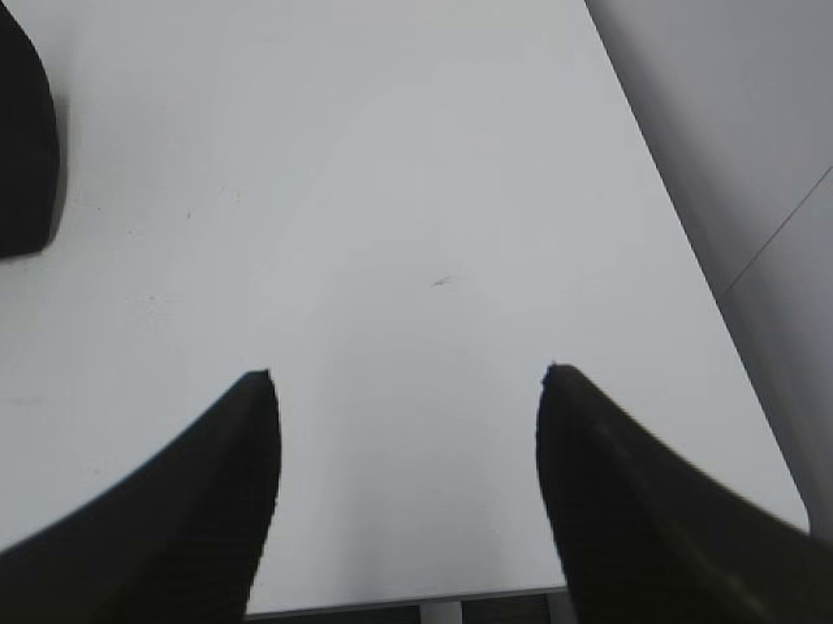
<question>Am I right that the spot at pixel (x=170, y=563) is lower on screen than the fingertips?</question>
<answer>yes</answer>
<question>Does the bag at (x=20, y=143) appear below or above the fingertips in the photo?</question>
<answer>above</answer>
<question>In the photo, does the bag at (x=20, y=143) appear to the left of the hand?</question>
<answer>yes</answer>
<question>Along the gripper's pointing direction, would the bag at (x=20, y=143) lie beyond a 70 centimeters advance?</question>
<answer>no</answer>
